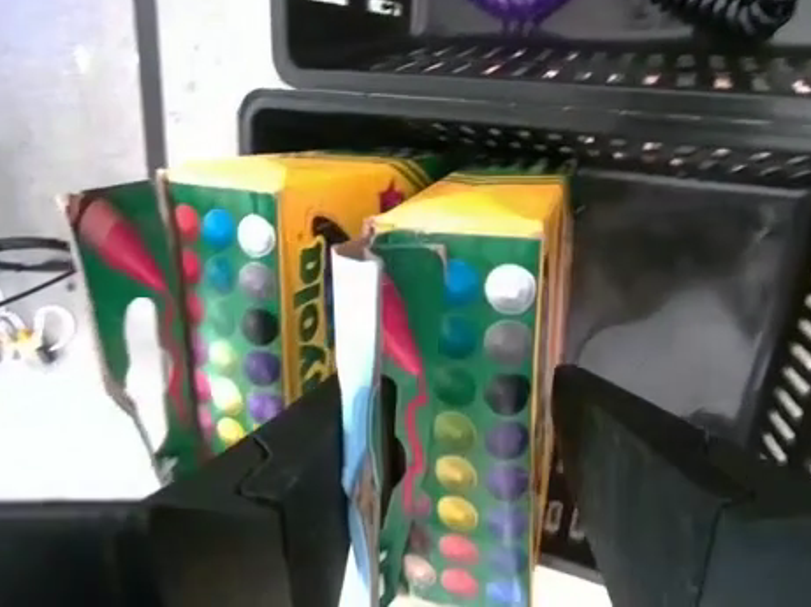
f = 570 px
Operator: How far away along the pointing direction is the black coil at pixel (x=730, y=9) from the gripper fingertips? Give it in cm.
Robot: approximately 5.1 cm
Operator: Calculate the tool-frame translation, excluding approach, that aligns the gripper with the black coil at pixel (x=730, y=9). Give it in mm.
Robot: right by 64 mm and up by 73 mm
